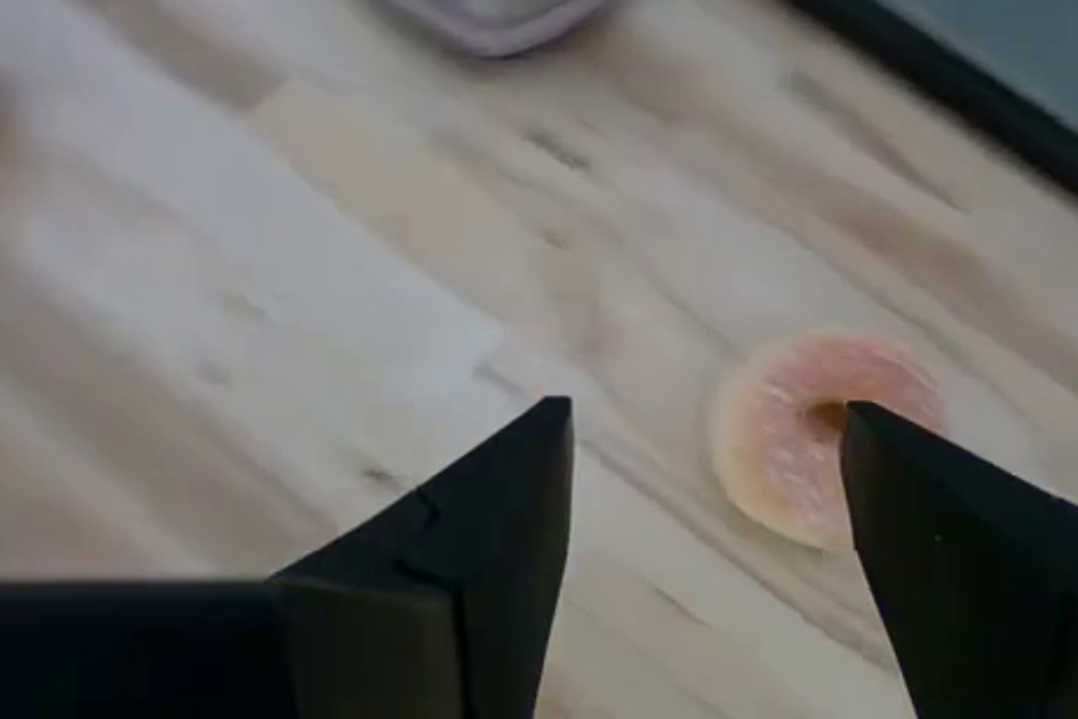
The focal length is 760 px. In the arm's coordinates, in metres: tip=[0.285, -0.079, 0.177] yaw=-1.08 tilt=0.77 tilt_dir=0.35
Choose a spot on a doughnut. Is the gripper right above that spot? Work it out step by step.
Doughnut: pixel (809, 434)
Where the gripper would land: (597, 551)
Gap right in the image ~ 0.074 m
Gap up in the image ~ 0.039 m
Image right, in the arm's axes = (cos(yaw), sin(yaw)) = (cos(-1.08), sin(-1.08)) = (0.471, -0.882)
Image up, in the arm's axes = (-sin(yaw), cos(yaw)) = (0.882, 0.471)
Move = gap right * image right + gap up * image up = 0.074 * (0.471, -0.882) + 0.039 * (0.882, 0.471) = (0.069, -0.047) m
Target = tip + move = (0.285, -0.079) + (0.069, -0.047) = (0.354, -0.126) m
Distance to move = sqrt(0.069**2 + (-0.047)**2) = 0.083 m
Lined up (within 0.02 m)? 0.083 >= 0.02, so no
